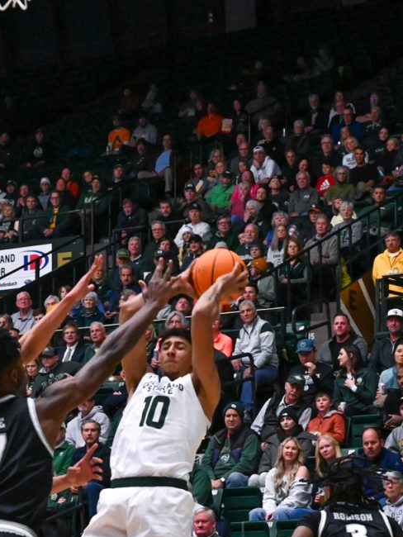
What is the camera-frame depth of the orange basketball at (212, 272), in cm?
775.8
